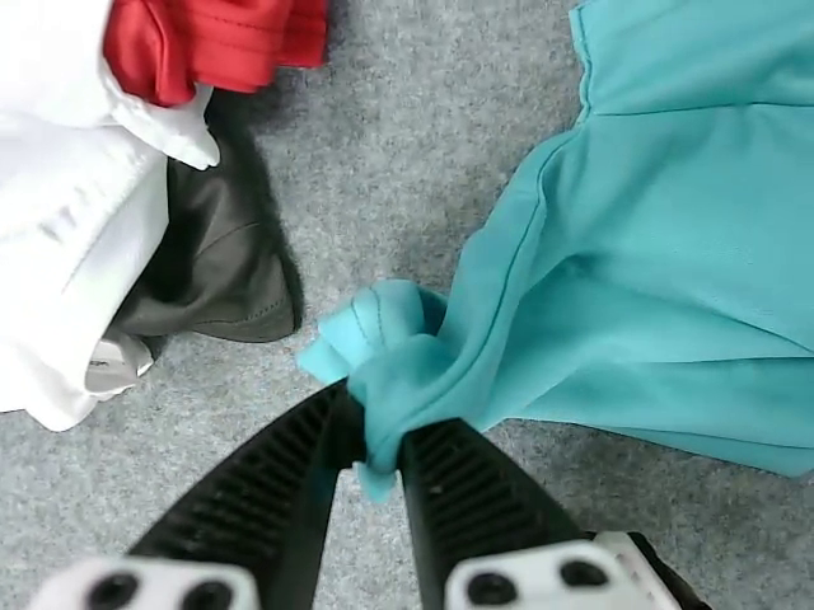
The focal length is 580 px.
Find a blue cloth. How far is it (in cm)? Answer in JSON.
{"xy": [631, 295], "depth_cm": 18.9}
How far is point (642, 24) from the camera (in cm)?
19.0
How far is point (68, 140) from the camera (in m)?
0.18
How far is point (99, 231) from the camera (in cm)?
18.9
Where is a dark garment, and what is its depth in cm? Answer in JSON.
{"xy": [213, 280], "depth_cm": 22.4}
